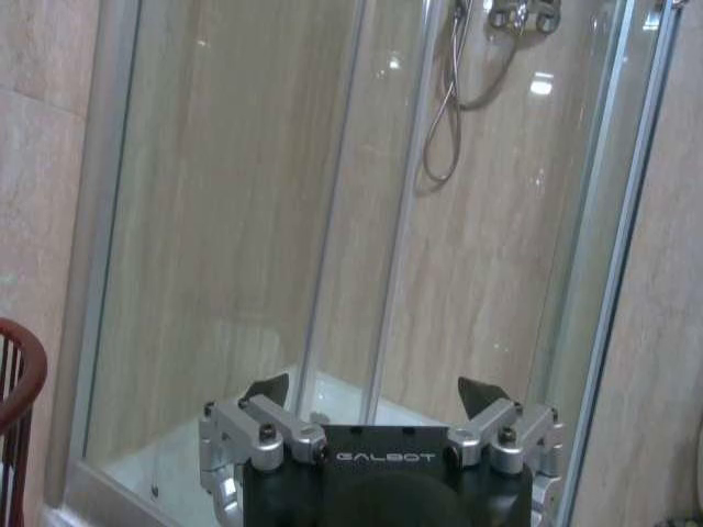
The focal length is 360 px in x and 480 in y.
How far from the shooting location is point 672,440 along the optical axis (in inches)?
41.11

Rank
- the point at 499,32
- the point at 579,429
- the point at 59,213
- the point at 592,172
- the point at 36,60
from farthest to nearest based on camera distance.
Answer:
the point at 499,32
the point at 592,172
the point at 579,429
the point at 59,213
the point at 36,60

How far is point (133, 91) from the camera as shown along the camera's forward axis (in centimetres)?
57.1

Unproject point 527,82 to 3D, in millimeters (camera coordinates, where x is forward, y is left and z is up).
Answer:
(1162, -551, 448)

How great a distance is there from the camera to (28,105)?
0.465m

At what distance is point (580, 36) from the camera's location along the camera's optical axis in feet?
3.701

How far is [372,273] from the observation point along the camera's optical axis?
50.1cm

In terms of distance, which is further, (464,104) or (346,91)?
(464,104)

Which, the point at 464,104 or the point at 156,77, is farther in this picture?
the point at 464,104

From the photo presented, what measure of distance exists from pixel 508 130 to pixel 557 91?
169 mm

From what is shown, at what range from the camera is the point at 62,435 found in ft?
1.878

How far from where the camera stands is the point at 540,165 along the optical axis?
3.768 ft

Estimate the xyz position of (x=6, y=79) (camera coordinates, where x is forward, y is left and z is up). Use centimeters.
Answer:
(44.1, 43.4, 17.2)

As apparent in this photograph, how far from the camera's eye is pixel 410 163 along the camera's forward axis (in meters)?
0.501

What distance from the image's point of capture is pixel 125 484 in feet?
1.900

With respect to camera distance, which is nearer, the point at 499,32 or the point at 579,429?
the point at 579,429

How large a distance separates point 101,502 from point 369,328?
487mm

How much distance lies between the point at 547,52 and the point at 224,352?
1.187 meters

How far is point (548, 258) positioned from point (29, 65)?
124.4cm

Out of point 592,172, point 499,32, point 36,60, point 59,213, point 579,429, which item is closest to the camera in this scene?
point 36,60

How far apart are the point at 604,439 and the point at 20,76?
4.794ft

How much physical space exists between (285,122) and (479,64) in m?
0.927

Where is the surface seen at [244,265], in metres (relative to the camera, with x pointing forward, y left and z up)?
(0.531, 0.169, 0.001)
